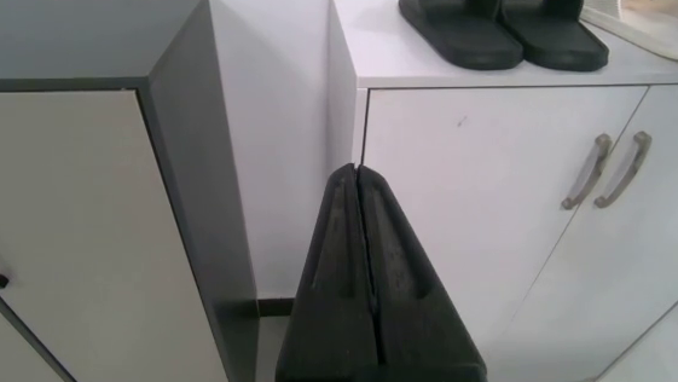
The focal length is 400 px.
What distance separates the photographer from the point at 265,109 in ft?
2.17

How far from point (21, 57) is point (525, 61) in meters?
0.47

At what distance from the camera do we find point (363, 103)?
360 millimetres

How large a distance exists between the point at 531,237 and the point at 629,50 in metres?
0.23

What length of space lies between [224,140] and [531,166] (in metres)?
0.45

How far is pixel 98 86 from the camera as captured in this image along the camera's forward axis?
0.33 meters

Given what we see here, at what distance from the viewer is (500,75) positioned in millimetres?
360

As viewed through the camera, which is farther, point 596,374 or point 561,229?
point 596,374

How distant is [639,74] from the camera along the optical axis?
37.3cm

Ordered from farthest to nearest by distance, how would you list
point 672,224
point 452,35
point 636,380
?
point 636,380, point 672,224, point 452,35

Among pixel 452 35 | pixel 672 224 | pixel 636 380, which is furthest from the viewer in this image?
pixel 636 380

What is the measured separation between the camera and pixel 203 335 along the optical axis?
22.54 inches

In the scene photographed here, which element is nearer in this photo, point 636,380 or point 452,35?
point 452,35

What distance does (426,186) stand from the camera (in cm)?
43.1

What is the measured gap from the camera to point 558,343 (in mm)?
692

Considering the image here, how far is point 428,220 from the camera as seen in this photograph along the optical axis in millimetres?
466

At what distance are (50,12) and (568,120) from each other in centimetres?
57.1

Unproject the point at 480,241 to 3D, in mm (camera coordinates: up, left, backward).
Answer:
(-62, -175, -496)

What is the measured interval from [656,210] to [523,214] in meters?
0.17

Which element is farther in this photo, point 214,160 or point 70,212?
point 214,160

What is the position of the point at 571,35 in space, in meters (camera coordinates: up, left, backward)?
(0.147, -0.219, -0.380)

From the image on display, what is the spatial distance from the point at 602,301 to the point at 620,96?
0.38 metres

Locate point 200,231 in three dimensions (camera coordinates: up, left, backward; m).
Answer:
(-0.051, 0.175, -0.489)
